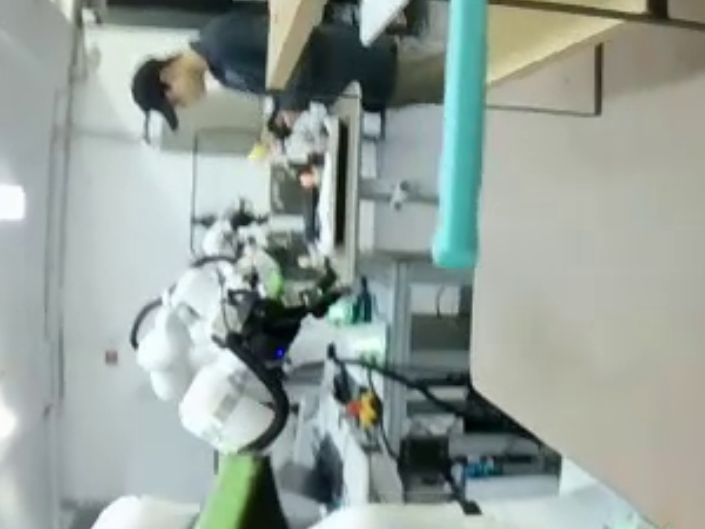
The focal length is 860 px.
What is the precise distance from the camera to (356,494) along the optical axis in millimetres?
2648

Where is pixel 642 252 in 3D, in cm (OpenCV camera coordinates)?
(25.6, -0.9, 72.7)

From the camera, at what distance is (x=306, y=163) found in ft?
9.207

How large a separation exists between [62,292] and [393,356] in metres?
4.379

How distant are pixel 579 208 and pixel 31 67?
17.052ft

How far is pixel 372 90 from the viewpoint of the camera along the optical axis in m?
2.593

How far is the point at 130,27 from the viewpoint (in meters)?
6.079

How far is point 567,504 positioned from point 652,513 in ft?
1.260

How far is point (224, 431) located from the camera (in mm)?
1226

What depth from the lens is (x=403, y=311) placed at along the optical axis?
2.488 m

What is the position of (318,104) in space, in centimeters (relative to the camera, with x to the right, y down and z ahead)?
(-11.2, -51.4, 272.5)

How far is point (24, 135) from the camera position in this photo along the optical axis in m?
5.244

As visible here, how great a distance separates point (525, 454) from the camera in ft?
8.520

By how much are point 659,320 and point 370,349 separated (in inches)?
72.71

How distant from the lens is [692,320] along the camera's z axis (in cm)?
64.0

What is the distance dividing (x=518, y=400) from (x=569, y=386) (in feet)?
0.532

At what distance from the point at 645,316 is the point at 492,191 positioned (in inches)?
17.82

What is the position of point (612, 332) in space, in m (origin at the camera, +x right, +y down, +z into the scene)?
(0.244, 0.066, 0.780)
